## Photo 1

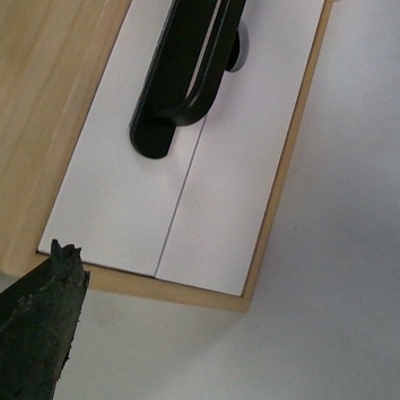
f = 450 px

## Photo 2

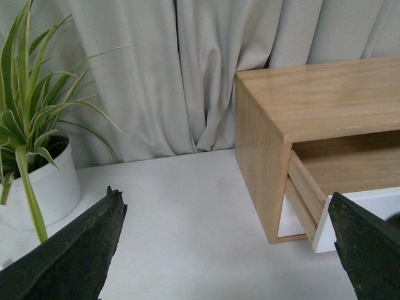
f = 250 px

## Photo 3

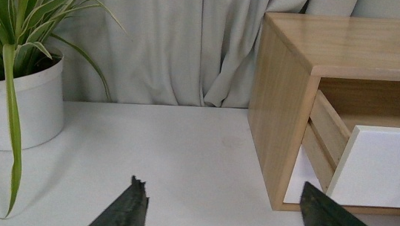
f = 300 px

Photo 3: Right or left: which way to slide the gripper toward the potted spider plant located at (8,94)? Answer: Left
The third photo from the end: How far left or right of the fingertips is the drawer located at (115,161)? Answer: 6.4cm to the left
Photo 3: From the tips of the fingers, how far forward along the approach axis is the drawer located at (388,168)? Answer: Around 11.3cm
